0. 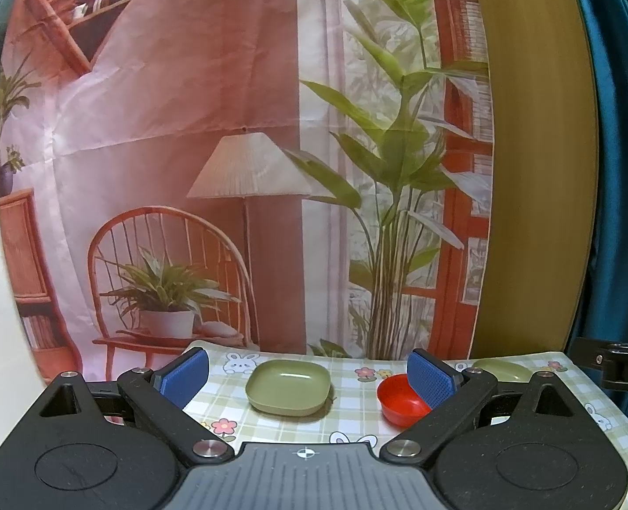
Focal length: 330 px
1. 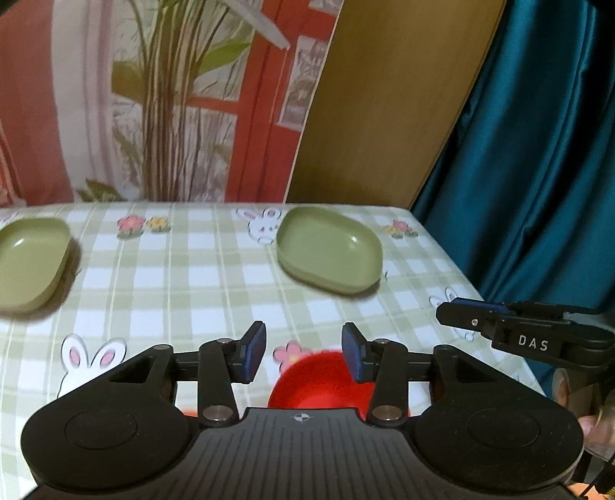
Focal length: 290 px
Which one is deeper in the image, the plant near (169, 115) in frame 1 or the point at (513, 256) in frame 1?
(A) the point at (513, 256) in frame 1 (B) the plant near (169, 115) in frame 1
(A) the point at (513, 256) in frame 1

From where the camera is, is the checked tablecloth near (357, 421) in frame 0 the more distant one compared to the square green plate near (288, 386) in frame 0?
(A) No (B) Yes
(A) No

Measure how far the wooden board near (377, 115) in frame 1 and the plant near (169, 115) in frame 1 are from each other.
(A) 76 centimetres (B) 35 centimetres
(B) 35 centimetres

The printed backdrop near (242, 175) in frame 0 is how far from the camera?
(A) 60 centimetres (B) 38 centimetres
(A) 60 centimetres

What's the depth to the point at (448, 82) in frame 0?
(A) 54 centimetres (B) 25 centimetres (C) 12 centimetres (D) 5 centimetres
(A) 54 centimetres

